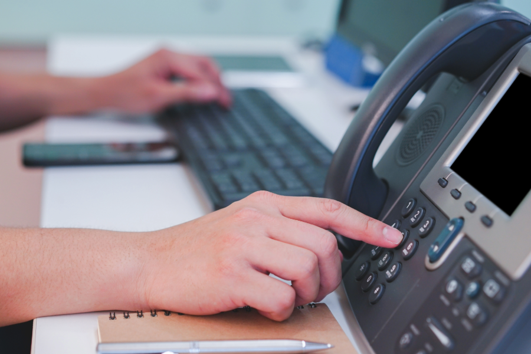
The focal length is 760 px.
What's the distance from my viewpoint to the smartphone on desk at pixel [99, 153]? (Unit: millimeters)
693
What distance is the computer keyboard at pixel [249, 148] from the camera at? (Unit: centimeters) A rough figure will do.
69
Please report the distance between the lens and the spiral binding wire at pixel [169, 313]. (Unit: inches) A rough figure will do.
19
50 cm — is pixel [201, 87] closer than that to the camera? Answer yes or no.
No
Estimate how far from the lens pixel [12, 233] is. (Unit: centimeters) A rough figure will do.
52
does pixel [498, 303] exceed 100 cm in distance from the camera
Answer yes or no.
No
